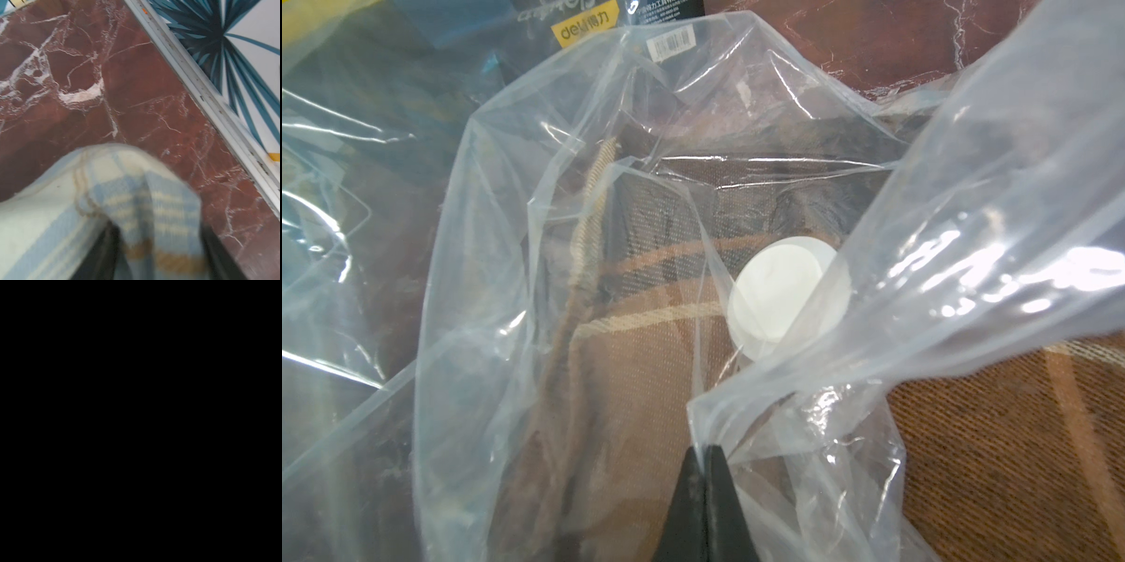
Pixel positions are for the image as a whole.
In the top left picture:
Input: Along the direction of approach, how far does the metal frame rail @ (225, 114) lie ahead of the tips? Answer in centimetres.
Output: 21.9 cm
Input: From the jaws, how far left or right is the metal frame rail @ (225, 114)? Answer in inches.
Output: right 4.4 in
